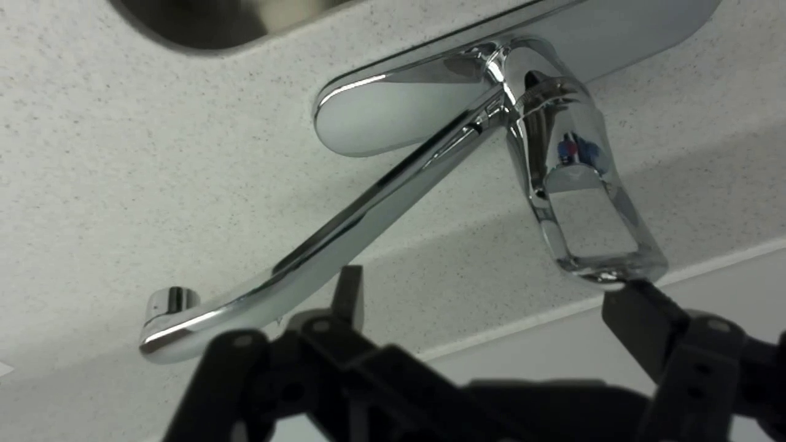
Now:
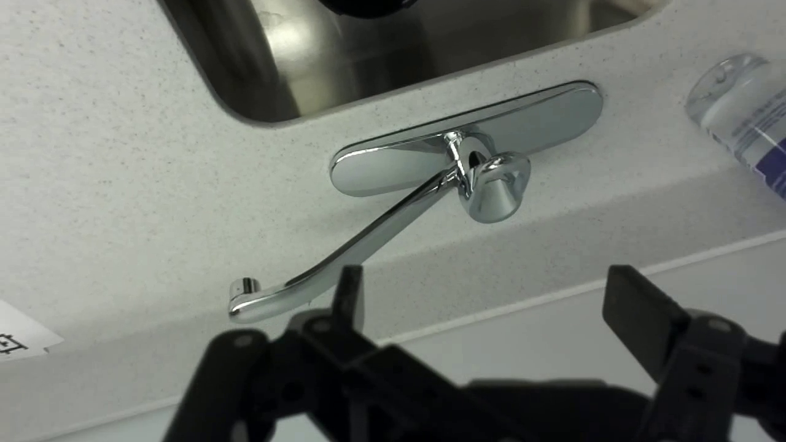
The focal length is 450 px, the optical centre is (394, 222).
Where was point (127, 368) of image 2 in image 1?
[85, 403]
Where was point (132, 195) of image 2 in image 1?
[39, 175]
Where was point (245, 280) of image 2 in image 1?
[173, 291]
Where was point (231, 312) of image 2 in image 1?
[143, 345]
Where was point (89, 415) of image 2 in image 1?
out of view
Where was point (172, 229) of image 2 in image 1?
[109, 221]
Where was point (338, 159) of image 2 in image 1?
[322, 101]
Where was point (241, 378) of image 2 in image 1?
on the gripper
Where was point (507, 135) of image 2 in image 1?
[576, 43]
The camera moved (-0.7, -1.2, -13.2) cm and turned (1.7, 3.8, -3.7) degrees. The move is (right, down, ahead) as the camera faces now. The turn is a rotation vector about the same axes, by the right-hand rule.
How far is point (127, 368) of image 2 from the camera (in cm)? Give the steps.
In image 1: (85, 403)
Lens distortion: small
Corrected for the turn = (85, 403) rotated by (-1.7, -3.8, 3.7) degrees = (22, 406)
Shift in x = 22 - 127 = -105 px
Pixels from centre = 22 - 394 = -372 px
Depth = (focal length * move right - pixels from centre * move ahead) / shift = (450 * (-0.7) - (-372) * (-13.2)) / (-105) = (-315 - 4910.4) / (-105) = -5225.4 / (-105) = 49.8 cm
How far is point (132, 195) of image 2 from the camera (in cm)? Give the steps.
In image 1: (39, 175)
Lens distortion: small
Corrected for the turn = (39, 175) rotated by (-1.7, -3.8, 3.7) degrees = (-7, 161)
Shift in x = -7 - 132 = -139 px
Pixels from centre = -7 - 394 = -401 px
Depth = (focal length * move right - pixels from centre * move ahead) / shift = (450 * (-0.7) - (-401) * (-13.2)) / (-139) = (-315 - 5293.2) / (-139) = -5608.2 / (-139) = 40.3 cm
